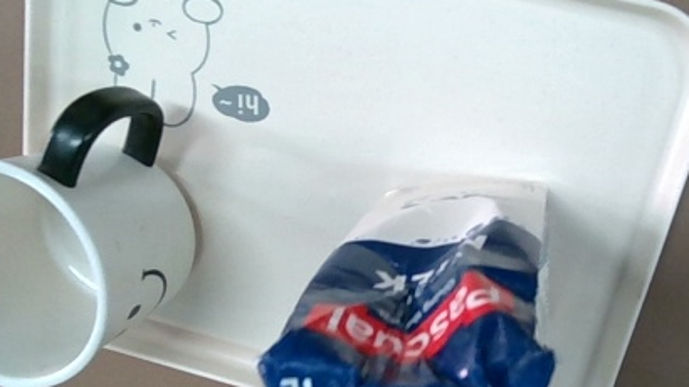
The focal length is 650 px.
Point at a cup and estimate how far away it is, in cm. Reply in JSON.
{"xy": [24, 263], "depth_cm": 30.8}
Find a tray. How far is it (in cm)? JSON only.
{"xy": [326, 69], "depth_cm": 29.6}
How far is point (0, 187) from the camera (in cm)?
27.8
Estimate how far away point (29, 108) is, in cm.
31.5
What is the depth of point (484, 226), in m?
0.181
